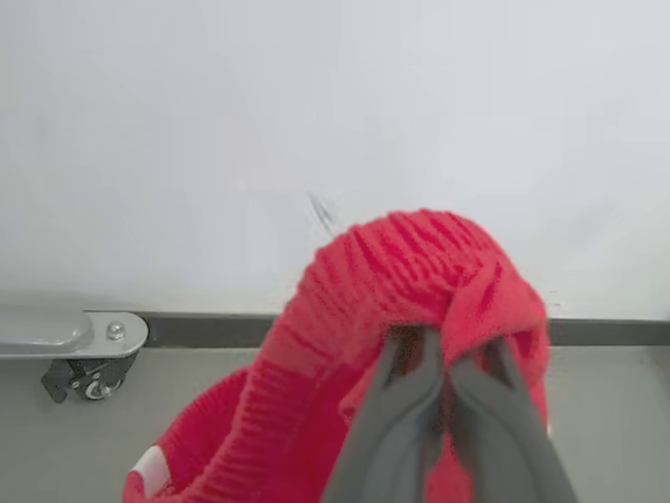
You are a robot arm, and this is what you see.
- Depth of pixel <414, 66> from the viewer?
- 40.8 cm
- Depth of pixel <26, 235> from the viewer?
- 49.9 cm
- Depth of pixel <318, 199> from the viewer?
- 49.2 cm
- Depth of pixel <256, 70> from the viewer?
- 40.8 cm
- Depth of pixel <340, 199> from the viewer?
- 49.3 cm
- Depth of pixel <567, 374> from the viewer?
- 63.0 cm
